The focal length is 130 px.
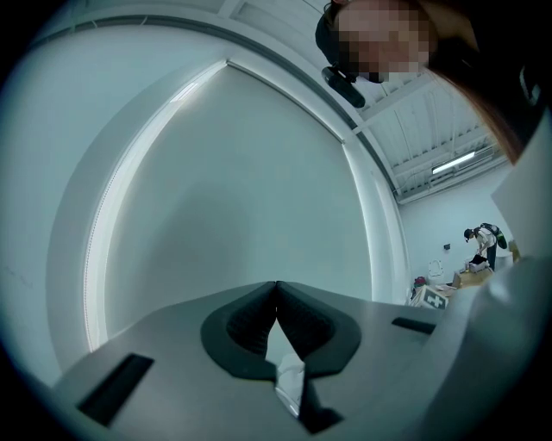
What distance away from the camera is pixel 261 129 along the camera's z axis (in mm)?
633

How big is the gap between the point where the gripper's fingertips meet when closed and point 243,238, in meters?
0.319

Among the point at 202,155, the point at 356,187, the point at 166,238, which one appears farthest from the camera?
the point at 356,187

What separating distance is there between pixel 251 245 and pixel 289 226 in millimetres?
195

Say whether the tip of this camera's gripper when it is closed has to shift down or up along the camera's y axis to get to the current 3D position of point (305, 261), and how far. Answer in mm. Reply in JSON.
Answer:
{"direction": "down", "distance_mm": 129}

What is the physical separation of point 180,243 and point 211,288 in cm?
14.9

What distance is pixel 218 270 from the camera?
1.095ft

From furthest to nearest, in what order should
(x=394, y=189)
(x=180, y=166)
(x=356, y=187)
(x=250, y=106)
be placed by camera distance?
(x=394, y=189)
(x=356, y=187)
(x=250, y=106)
(x=180, y=166)

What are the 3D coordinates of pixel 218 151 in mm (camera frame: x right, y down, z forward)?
(-222, -264, 440)

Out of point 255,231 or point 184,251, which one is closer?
point 184,251

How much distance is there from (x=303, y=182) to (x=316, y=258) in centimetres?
41.6

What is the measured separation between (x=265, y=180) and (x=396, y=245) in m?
2.429

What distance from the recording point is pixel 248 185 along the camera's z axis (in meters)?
0.480

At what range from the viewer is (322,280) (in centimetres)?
58.1

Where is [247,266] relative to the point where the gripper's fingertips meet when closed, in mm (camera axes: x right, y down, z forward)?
(-98, 94, 280)

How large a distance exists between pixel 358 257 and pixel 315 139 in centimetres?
106.4

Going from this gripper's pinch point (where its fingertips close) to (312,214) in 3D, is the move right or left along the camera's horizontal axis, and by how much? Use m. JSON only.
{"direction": "right", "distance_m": 0.181}

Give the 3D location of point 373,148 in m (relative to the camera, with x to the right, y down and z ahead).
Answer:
(1.703, -1.256, 1.800)

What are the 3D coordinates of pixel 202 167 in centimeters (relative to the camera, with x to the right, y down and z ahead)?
(-25.0, -17.7, 38.6)

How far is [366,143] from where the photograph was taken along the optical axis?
1.886 meters

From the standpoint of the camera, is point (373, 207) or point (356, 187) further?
point (356, 187)

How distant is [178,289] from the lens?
0.259 metres

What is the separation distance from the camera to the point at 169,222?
0.950ft

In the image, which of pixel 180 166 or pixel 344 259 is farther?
pixel 344 259

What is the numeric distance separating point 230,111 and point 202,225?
2.006 ft

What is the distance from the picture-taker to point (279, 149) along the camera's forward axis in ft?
2.179

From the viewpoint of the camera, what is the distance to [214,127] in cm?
45.5
